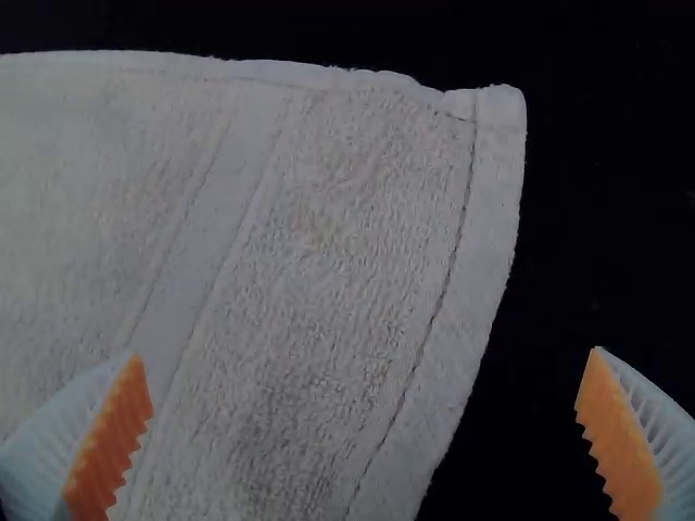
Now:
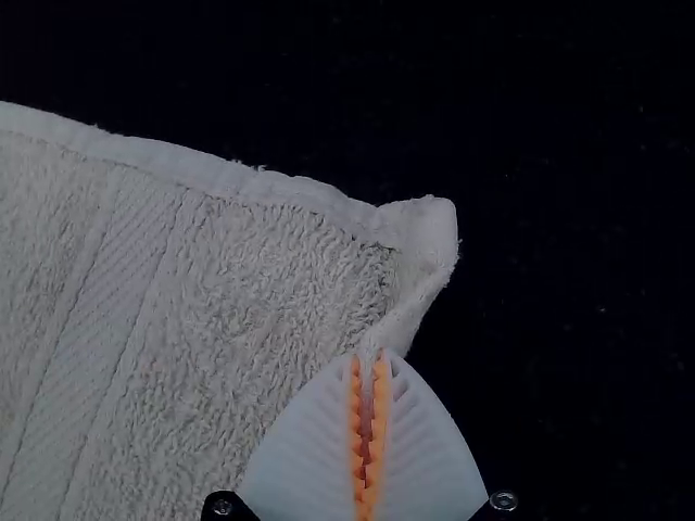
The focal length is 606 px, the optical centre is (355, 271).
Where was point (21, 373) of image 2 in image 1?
[150, 244]
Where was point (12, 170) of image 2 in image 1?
[137, 96]
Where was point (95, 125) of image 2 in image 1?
[210, 56]
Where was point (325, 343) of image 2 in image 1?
[416, 187]
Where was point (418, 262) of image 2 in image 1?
[481, 125]
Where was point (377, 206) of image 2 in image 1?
[447, 91]
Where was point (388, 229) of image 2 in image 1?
[457, 107]
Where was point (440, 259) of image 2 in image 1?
[497, 121]
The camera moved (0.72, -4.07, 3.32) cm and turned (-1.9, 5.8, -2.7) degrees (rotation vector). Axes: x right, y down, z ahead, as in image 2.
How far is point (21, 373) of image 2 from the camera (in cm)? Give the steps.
Match in image 1: (150, 244)
Lens distortion: too large to triangulate
Depth by eye ≈ 12.2 cm
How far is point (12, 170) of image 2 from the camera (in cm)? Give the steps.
Match in image 1: (137, 96)
Lens distortion: too large to triangulate
Depth by eye ≈ 14.0 cm
